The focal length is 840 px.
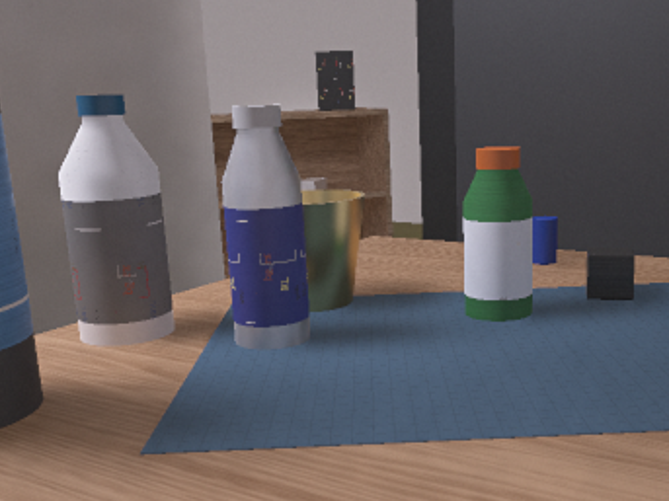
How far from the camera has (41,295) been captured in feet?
2.94

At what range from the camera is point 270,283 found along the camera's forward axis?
1.750ft

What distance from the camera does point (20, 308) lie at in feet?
1.47

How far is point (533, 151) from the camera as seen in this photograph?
104.6 centimetres

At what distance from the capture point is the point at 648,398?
16.55 inches

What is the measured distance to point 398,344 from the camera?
53.8 centimetres
